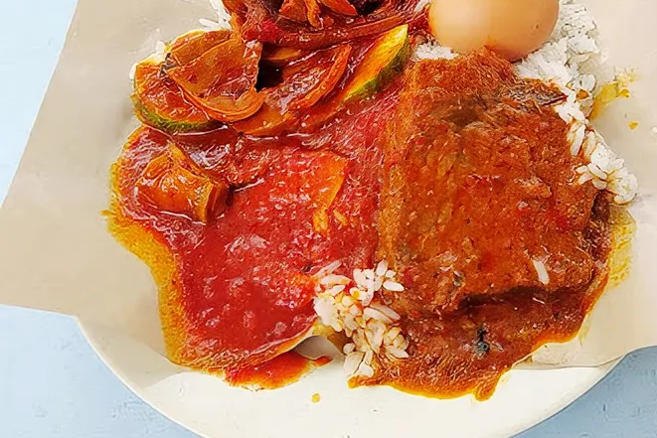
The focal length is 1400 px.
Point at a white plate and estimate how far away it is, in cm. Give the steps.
Pixel: (339, 412)
Edges: (98, 356), (584, 392)
Apparent size = sqrt((584 - 98)**2 + (392 - 356)**2) = 487 px
Actual size ~ 21.4 cm
Distance from the camera = focal length * actual size / apparent size = 1400 * 21.4 / 487 = 61.5 cm
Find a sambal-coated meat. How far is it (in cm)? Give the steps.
Pixel: (481, 189)
Edges: (467, 57), (491, 301)
Apparent size = sqrt((491 - 467)**2 + (301 - 57)**2) = 245 px
Actual size ~ 11.6 cm
Distance from the camera = focal length * actual size / apparent size = 1400 * 11.6 / 245 = 66.3 cm
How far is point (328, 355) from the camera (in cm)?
65.1
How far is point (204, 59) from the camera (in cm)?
73.1
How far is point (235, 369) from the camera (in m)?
0.638
